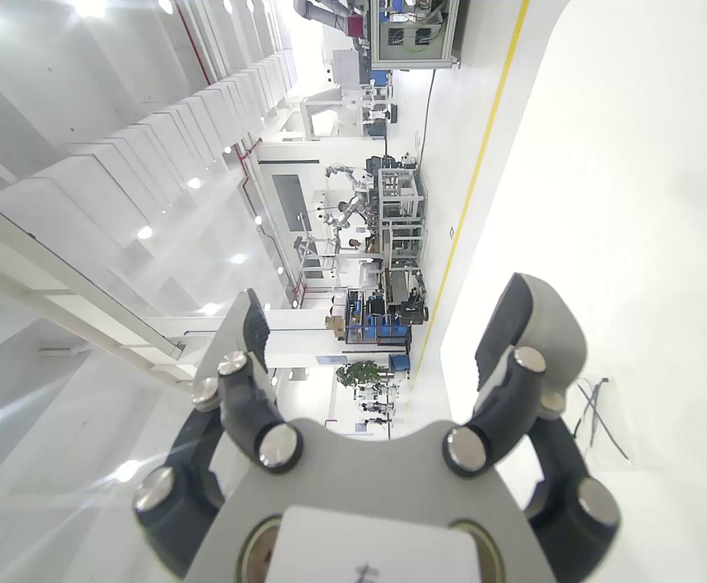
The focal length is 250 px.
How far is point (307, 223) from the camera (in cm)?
668.7
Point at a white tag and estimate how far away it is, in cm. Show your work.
Position in the image: (320, 545)
Opposite edges: (275, 544), (475, 544)
Size in pixels = 475 - 275 = 200 px
True size: about 3.5 cm
Depth = focal length * true size / size in pixels = 250 * 3.5 / 200 = 4.4 cm
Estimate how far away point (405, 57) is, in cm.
256.7
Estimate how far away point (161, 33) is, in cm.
357.3
